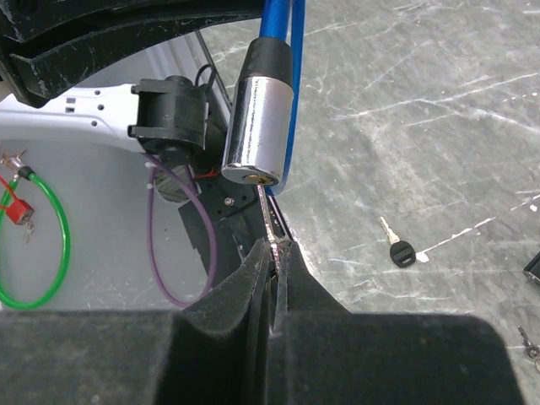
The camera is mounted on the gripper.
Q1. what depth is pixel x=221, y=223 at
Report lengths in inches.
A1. Looks like 19.8 in.

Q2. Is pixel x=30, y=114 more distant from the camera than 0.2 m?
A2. Yep.

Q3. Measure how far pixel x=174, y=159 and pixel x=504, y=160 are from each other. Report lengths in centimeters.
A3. Best guess: 37.1 cm.

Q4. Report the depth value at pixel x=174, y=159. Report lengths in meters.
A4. The depth is 0.429 m.

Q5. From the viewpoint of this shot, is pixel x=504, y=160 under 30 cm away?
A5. Nope.

